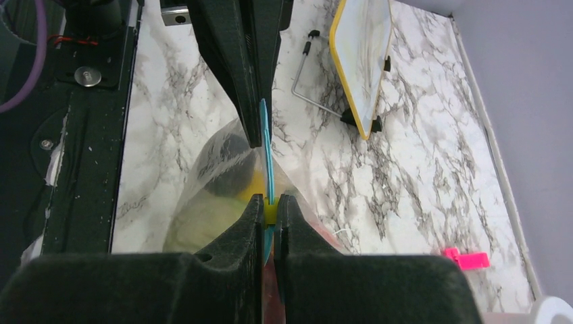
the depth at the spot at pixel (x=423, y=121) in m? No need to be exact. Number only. 0.59
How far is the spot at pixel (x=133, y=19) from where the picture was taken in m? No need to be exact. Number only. 0.43
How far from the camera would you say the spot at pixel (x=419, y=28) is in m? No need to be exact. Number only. 0.69
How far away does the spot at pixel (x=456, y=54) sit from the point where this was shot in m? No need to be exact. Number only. 0.71
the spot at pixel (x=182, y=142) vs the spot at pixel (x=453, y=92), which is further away spot at pixel (x=453, y=92)
